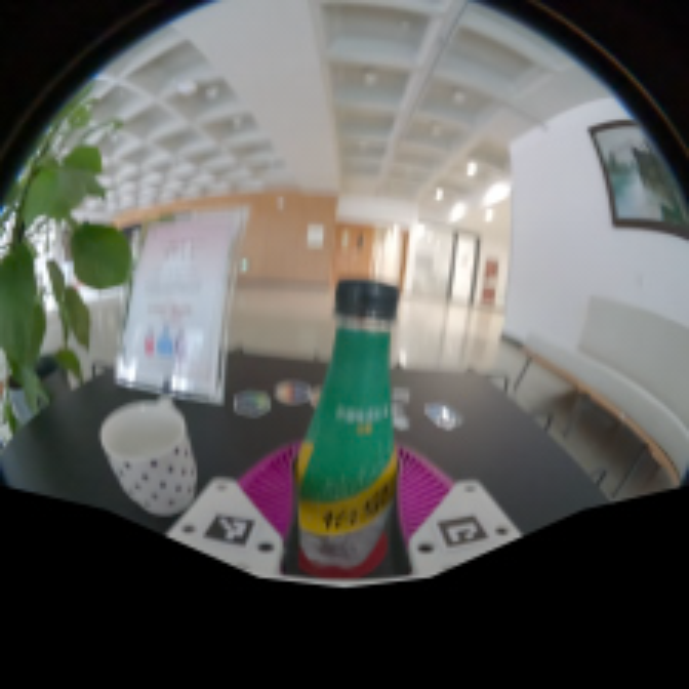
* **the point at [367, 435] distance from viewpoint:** 0.1 m
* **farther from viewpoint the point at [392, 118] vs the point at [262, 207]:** the point at [262, 207]
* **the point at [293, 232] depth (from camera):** 6.3 m
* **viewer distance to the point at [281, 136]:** 3.2 m
